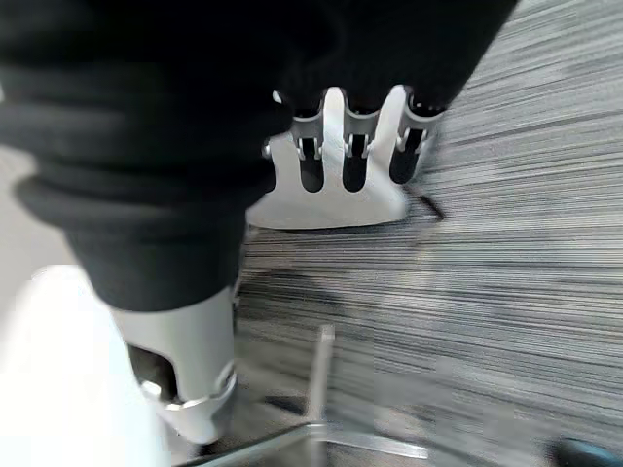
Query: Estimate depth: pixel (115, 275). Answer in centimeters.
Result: I'd say 6.1cm.
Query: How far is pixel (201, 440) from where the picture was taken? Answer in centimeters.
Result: That's 11.3cm.
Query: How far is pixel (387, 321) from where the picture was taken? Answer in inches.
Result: 26.5in or so.
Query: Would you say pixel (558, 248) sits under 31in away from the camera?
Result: Yes.
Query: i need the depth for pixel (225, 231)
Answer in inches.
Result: The camera is 2.5in from pixel (225, 231).
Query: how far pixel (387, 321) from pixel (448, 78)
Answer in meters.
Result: roughly 0.648m
